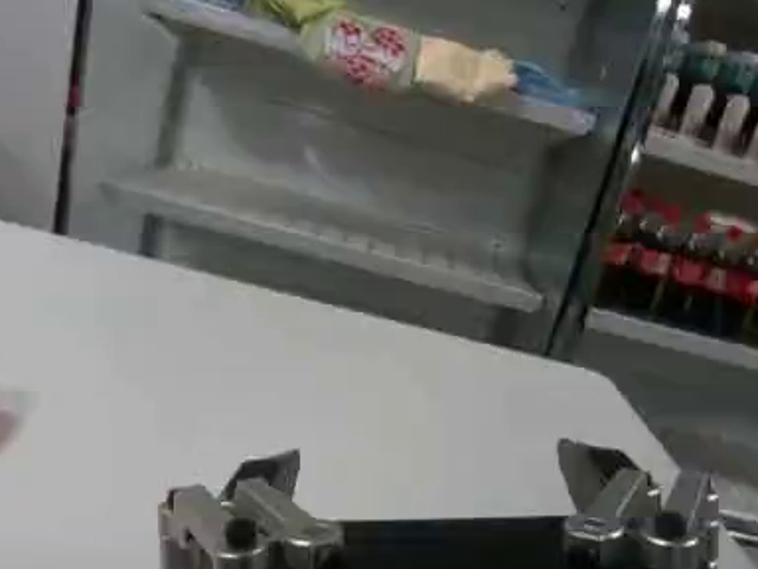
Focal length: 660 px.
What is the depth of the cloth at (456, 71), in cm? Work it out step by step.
Real size ~ 18.6 cm
Edge pixels: (416, 62), (514, 84)
Size in the image = sqrt((514 - 416)**2 + (84 - 62)**2) = 100 px
Distance from the camera = focal length * real size / size in the image = 660 * 18.6 / 100 = 122.8 cm
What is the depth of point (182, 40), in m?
1.533
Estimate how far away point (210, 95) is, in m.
1.572
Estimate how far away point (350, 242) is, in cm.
132.7
